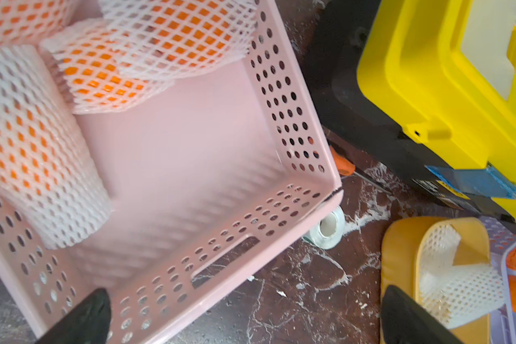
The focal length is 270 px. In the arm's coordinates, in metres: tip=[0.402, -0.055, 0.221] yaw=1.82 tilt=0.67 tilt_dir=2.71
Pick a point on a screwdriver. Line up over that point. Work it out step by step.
Screwdriver: pixel (364, 176)
Going straight down, the gripper lands at: (155, 203)
Offset right in the picture: about 0.282 m
Offset up in the picture: about 0.015 m
Picture right, in the arm's axes = (cos(yaw), sin(yaw)) = (cos(1.82), sin(1.82)) = (-0.247, 0.969)
Picture up, in the arm's axes = (-sin(yaw), cos(yaw)) = (-0.969, -0.247)
Move = offset right * picture right + offset up * picture up = 0.282 * (-0.247, 0.969) + 0.015 * (-0.969, -0.247) = (-0.084, 0.270) m
New position = tip + move = (0.402, -0.055) + (-0.084, 0.270) = (0.318, 0.215) m
Distance to move = sqrt((-0.084)^2 + 0.270^2) = 0.283 m
Lined up already (within 0.02 m)? 0.283 >= 0.02, so no
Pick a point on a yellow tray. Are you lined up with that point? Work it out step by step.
Yellow tray: pixel (405, 236)
Going straight down, the gripper lands at: (155, 203)
Offset right in the picture: about 0.315 m
Offset up in the picture: about -0.059 m
Picture right, in the arm's axes = (cos(yaw), sin(yaw)) = (cos(1.82), sin(1.82)) = (-0.247, 0.969)
Picture up, in the arm's axes = (-sin(yaw), cos(yaw)) = (-0.969, -0.247)
Move = offset right * picture right + offset up * picture up = 0.315 * (-0.247, 0.969) + (-0.059) * (-0.969, -0.247) = (-0.021, 0.320) m
New position = tip + move = (0.402, -0.055) + (-0.021, 0.320) = (0.381, 0.265) m
Distance to move = sqrt((-0.021)^2 + 0.320^2) = 0.321 m
Lined up (within 0.02 m)? 0.321 >= 0.02, so no
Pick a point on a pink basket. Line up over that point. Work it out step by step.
Pink basket: pixel (214, 163)
Going straight down, the gripper lands at: (155, 203)
Offset right in the picture: about 0.061 m
Offset up in the picture: about 0.036 m
Picture right, in the arm's axes = (cos(yaw), sin(yaw)) = (cos(1.82), sin(1.82)) = (-0.247, 0.969)
Picture up, in the arm's axes = (-sin(yaw), cos(yaw)) = (-0.969, -0.247)
Move = offset right * picture right + offset up * picture up = 0.061 * (-0.247, 0.969) + 0.036 * (-0.969, -0.247) = (-0.050, 0.050) m
New position = tip + move = (0.402, -0.055) + (-0.050, 0.050) = (0.352, -0.005) m
Distance to move = sqrt((-0.050)^2 + 0.050^2) = 0.071 m
Lined up already (within 0.02 m)? 0.071 >= 0.02, so no
